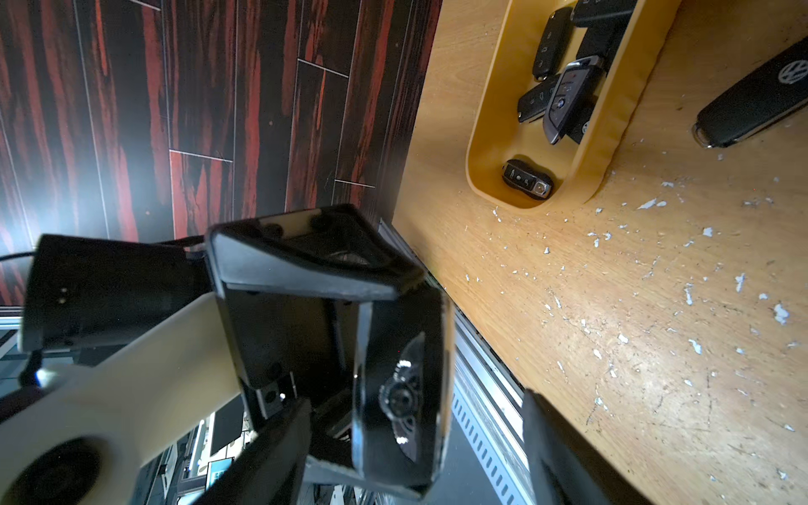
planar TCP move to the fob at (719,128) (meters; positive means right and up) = [0.219, 0.070]
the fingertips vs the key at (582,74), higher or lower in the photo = lower
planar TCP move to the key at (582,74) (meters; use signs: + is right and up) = [0.169, 0.108]
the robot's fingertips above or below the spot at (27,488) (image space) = above
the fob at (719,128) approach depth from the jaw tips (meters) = 0.154
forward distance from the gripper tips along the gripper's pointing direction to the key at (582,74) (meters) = 0.262
